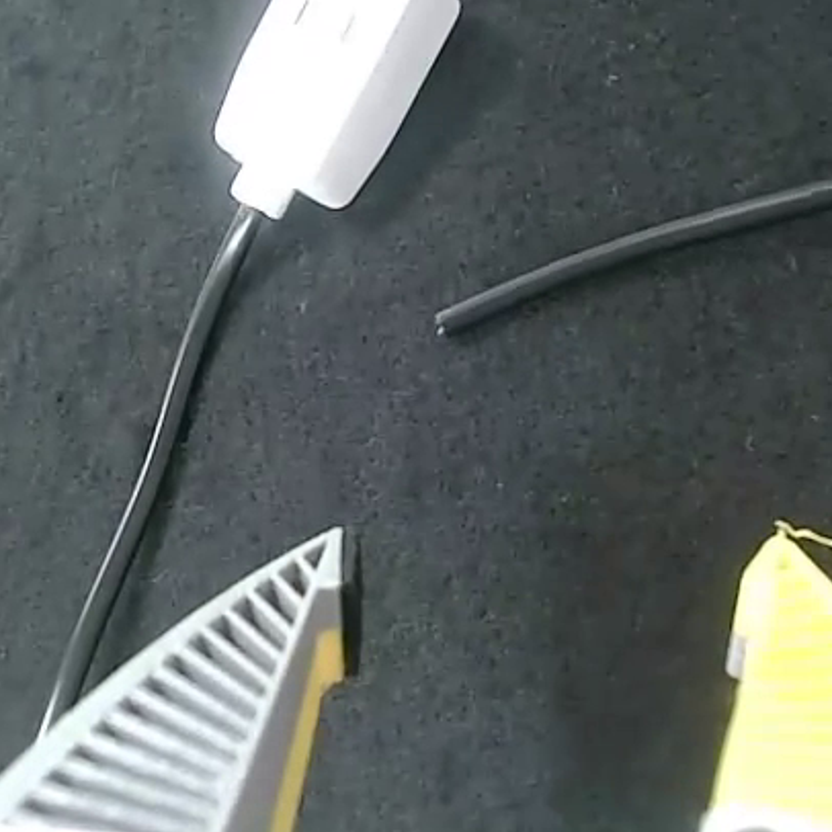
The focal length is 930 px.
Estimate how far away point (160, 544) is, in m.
0.188
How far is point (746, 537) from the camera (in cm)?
14.9
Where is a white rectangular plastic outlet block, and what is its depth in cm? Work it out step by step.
Position in the image: (361, 17)
Opposite edges: (254, 30), (406, 111)
Apparent span = √((406 − 254)² + (111 − 30)²) = 172 px
Actual span ≈ 3.4 cm
Depth = focal length × actual span ÷ apparent span = 930 × 3.4 ÷ 172 = 18.4 cm
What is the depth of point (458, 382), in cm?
17.4
